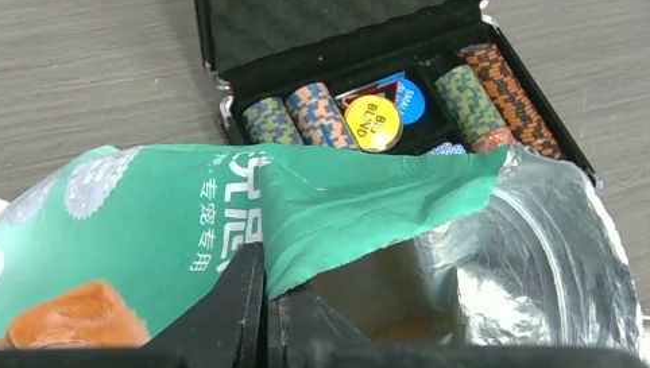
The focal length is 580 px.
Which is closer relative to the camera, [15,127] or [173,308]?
[173,308]

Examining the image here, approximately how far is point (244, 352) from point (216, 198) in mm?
90

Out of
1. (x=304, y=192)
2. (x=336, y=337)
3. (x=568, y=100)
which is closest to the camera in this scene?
(x=336, y=337)

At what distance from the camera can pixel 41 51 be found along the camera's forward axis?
0.496 meters

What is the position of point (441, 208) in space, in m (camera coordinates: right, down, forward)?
(0.028, 0.006, 0.144)

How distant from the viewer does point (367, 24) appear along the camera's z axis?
0.547m

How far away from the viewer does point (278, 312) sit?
0.324ft

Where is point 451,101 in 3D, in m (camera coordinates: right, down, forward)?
(0.115, -0.076, 0.552)

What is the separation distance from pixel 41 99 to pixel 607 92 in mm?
575

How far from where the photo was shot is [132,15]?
53.5 centimetres

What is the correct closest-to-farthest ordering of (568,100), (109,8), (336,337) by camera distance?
(336,337) < (109,8) < (568,100)

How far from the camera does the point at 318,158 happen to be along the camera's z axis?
6.50 inches

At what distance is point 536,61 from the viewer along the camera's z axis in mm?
645

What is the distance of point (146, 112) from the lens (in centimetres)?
50.3

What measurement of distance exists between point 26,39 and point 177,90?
0.141 meters

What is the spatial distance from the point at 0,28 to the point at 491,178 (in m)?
0.492

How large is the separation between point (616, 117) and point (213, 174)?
58.9cm

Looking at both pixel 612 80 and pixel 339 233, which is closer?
pixel 339 233

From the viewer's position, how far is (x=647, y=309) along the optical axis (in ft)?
1.859

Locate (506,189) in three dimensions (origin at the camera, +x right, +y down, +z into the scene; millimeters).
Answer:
(60, 2, 199)

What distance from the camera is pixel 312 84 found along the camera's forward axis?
1.651 feet

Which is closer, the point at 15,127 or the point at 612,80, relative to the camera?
the point at 15,127

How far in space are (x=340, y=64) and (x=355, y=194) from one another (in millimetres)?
399
